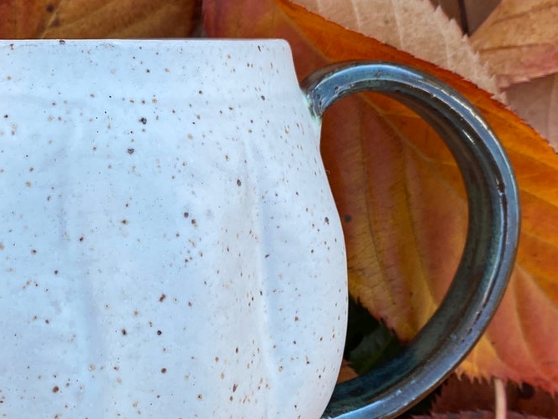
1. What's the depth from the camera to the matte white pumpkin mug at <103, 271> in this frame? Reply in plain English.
Close to 241 mm.
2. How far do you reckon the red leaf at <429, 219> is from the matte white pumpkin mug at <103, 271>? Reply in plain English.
I get 86 mm.
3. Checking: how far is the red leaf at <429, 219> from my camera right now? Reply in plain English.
Looks like 299 mm.
